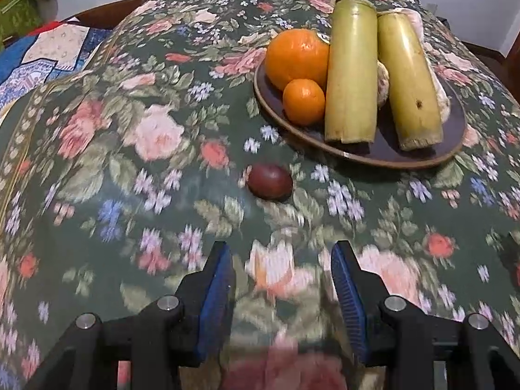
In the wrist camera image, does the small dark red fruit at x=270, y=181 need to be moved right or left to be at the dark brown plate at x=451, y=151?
Right.

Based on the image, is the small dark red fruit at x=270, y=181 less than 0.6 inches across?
No.

